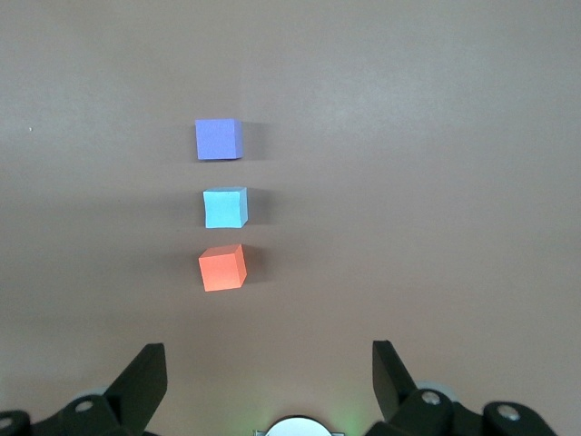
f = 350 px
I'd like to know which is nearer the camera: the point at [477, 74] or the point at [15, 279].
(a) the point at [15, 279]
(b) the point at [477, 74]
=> b
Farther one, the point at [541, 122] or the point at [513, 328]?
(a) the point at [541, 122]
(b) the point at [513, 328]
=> b
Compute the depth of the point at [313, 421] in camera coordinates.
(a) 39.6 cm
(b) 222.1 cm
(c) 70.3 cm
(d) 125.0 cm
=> c
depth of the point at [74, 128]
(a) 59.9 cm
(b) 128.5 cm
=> a
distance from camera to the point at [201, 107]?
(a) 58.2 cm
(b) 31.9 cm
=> a
